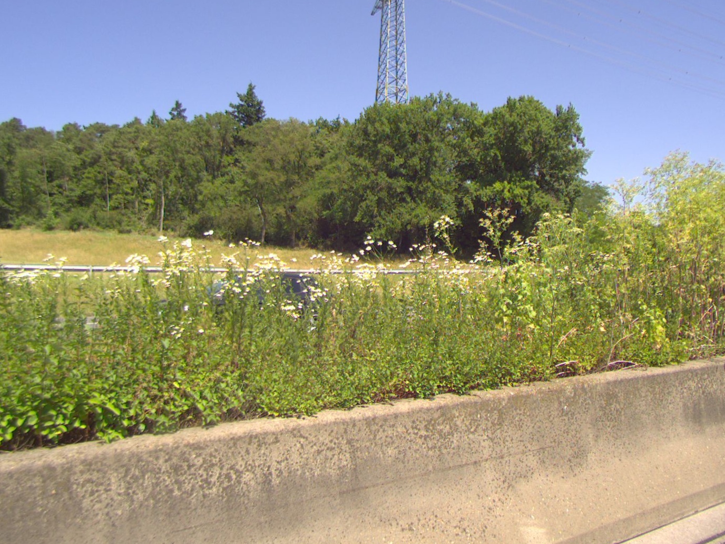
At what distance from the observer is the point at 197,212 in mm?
78682

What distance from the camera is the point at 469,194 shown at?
180 feet

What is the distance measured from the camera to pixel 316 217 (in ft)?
233

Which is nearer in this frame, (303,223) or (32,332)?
(32,332)

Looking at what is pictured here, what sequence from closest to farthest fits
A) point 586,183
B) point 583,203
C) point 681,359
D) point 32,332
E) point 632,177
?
point 32,332 → point 681,359 → point 632,177 → point 583,203 → point 586,183

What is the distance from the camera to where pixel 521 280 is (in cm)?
404

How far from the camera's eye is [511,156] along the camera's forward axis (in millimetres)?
57685

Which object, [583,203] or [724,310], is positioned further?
[583,203]

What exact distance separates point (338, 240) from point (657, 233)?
63.4 metres

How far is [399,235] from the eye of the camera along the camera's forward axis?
63.7 meters

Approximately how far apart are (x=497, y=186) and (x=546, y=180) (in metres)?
11.6

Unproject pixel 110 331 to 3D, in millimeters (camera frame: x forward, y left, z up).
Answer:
(3078, 1512, -343)

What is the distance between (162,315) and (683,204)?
13.1 ft

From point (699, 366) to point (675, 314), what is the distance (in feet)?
1.44

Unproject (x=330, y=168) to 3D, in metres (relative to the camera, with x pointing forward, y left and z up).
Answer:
(67.77, 4.23, 13.03)

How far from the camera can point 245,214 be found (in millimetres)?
74527

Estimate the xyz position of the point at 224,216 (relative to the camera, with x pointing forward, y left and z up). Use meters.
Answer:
(74.80, 20.12, 7.72)

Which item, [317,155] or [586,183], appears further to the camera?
[586,183]

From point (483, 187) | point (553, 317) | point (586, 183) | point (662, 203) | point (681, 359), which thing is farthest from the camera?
point (586, 183)

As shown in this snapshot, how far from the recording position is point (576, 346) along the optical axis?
11.4ft

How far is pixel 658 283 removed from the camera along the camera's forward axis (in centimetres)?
519

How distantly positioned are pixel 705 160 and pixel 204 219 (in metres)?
78.3

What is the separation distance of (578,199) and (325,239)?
34315 millimetres
